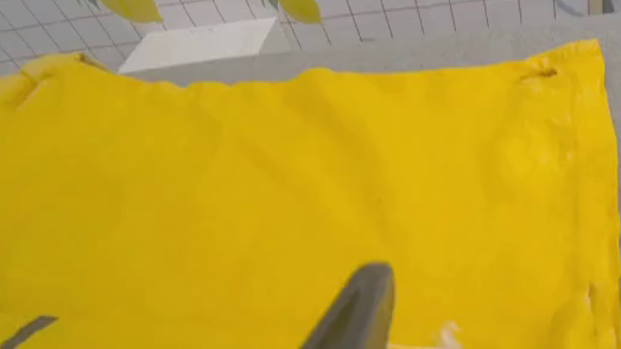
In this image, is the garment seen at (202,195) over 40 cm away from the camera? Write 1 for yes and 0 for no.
0

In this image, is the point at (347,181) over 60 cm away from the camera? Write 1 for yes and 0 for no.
0

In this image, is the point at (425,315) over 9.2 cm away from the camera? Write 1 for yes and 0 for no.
1

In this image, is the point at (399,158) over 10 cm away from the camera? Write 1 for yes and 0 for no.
1

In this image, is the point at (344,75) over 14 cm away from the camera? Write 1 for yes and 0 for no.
1

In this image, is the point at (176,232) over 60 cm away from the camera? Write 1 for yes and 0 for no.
0

